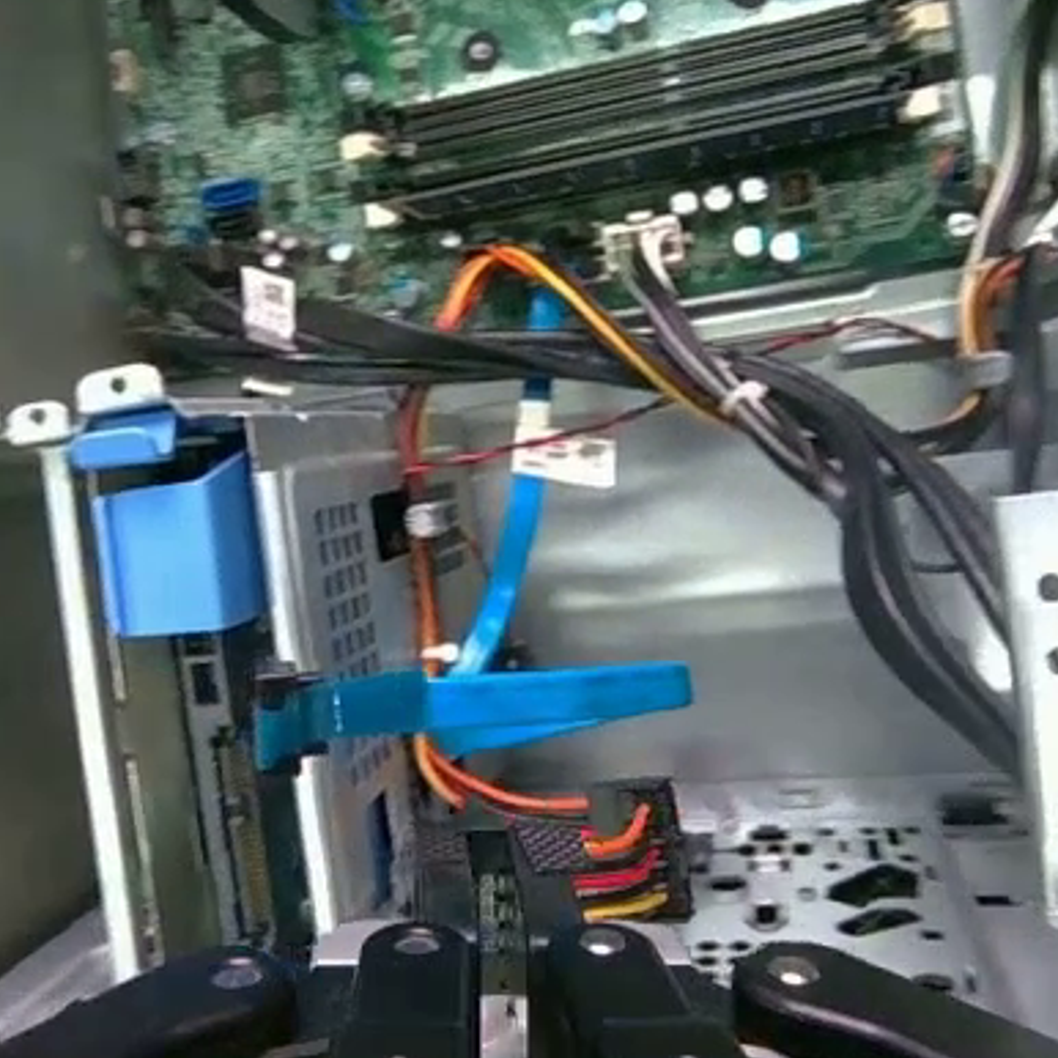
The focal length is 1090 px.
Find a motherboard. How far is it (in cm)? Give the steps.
Position in the image: (431, 23)
Opposite edges: (116, 50), (955, 50)
Span in pixels = 955 - 116 = 839 px
Actual span ~ 24.4 cm
Depth = focal length * actual span / span in pixels = 1090 * 24.4 / 839 = 31.7 cm
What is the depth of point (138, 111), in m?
0.346
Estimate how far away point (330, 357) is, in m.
0.267
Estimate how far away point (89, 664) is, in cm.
20.0
